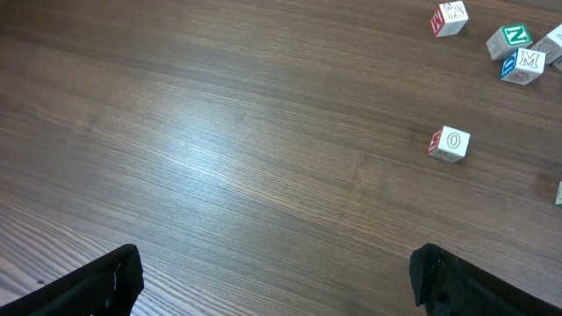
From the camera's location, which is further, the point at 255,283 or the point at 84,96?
the point at 84,96

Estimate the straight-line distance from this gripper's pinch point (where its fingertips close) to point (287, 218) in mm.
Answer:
253

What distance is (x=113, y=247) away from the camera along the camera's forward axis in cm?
35.3

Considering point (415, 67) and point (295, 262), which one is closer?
point (295, 262)

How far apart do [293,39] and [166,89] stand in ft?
0.651

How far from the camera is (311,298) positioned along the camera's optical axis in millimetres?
318

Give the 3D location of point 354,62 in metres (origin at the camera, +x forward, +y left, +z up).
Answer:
(0.397, -0.102, 0.134)

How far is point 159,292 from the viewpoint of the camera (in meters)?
0.334

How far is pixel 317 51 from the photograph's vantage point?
1.334 feet

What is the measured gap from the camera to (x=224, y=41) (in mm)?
425

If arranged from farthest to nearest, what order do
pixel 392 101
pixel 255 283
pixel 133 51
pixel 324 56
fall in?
pixel 133 51 > pixel 324 56 > pixel 392 101 > pixel 255 283

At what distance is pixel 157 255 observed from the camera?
1.136 ft

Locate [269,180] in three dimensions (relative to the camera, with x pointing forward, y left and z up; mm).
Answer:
(360, 15, -27)

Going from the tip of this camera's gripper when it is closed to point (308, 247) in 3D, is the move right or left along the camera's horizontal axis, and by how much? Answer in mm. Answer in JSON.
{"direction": "right", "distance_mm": 33}

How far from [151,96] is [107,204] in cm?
16.0

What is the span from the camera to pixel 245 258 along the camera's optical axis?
336 millimetres

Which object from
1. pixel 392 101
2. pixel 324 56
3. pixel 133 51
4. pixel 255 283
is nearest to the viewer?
pixel 255 283

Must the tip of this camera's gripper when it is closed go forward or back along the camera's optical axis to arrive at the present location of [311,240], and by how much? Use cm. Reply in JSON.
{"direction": "forward", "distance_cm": 24.0}

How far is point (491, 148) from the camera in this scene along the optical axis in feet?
1.141

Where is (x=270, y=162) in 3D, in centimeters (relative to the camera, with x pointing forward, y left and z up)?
(36.6, 1.4, -0.5)

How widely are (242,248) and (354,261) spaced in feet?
0.428

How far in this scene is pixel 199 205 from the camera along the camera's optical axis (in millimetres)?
358

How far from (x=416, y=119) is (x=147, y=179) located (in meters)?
0.359

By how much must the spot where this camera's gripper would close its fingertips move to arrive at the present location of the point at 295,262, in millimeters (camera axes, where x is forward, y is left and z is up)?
(235, -18, -87)

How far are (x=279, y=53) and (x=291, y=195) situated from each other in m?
0.207

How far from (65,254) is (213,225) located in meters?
0.194

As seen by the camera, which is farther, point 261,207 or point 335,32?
point 335,32
